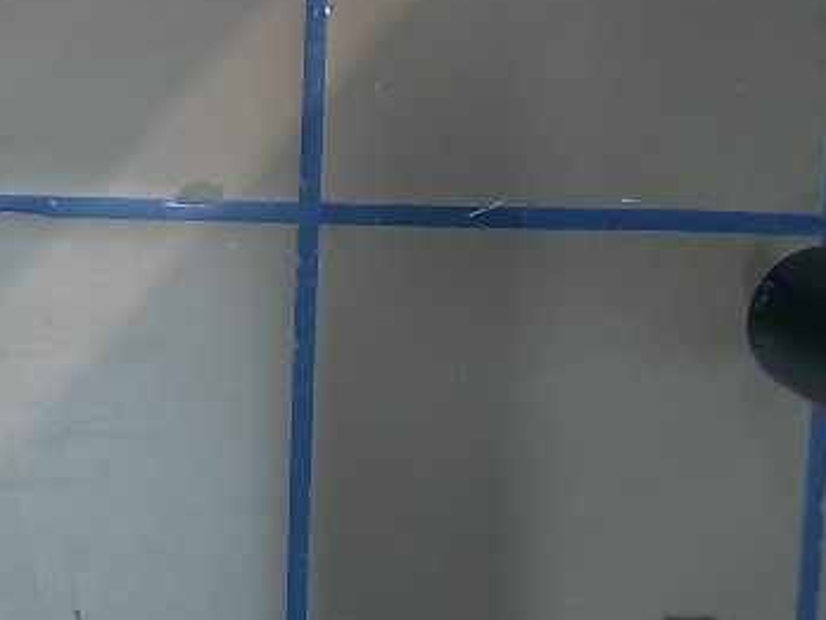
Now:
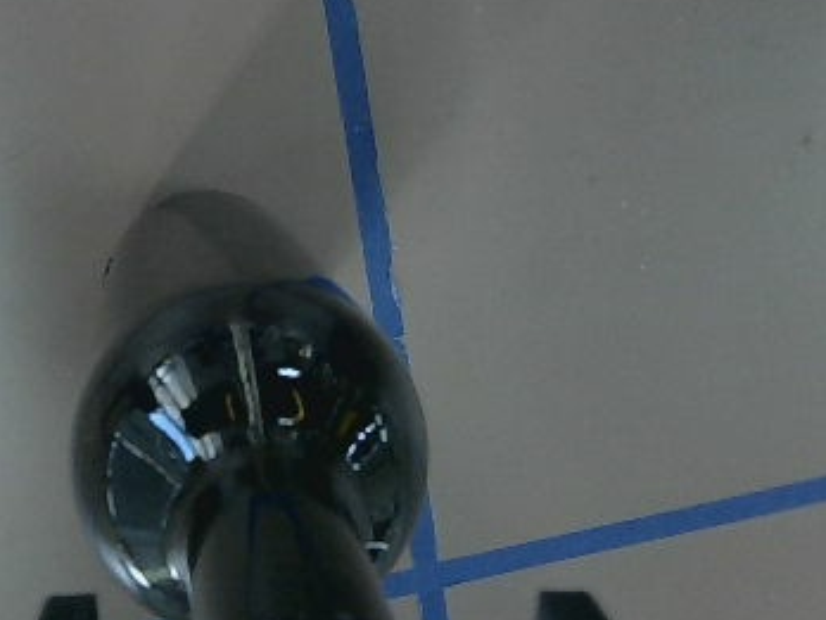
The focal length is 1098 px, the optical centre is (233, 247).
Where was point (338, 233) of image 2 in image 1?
[792, 456]
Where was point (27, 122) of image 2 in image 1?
[600, 332]
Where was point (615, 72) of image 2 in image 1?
out of view
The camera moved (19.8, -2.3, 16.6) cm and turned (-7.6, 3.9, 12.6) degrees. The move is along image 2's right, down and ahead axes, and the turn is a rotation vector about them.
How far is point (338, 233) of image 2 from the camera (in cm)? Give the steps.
In image 1: (792, 456)
Lens distortion: small
Corrected for the turn = (792, 456) rotated by (7.6, -3.9, -12.6) degrees = (712, 192)
Parallax in x = 712 - 338 = 374 px
Pixels from centre = 712 - 233 = 479 px
Depth = (focal length * move right - pixels from centre * move ahead) / parallax = (1098 * 19.8 - 479 * 16.6) / 374 = (21740.4 - 7951.4) / 374 = 13789 / 374 = 36.9 cm
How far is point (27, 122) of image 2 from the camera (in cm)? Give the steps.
In image 1: (600, 332)
Lens distortion: small
Corrected for the turn = (600, 332) rotated by (7.6, -3.9, -12.6) degrees = (514, 114)
Parallax in x = 514 - 27 = 487 px
Pixels from centre = 514 - 233 = 281 px
Depth = (focal length * move right - pixels from centre * move ahead) / parallax = (1098 * 19.8 - 281 * 16.6) / 487 = (21740.4 - 4664.6) / 487 = 17075.8 / 487 = 35.1 cm
